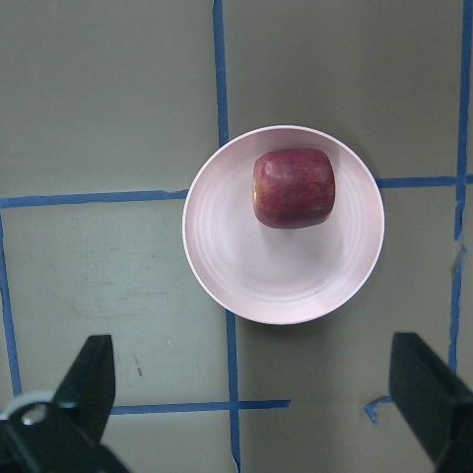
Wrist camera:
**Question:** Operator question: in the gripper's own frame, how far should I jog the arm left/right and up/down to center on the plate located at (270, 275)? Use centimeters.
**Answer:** right 3.6, down 6.8

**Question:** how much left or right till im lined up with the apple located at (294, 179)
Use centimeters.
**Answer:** right 4.7

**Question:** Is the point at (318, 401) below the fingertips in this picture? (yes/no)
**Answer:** Yes.

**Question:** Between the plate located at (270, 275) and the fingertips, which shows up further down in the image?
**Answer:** The fingertips.

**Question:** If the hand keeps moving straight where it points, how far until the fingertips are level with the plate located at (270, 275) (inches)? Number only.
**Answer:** 12.3

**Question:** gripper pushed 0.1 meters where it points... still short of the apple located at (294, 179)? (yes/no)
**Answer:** Yes.

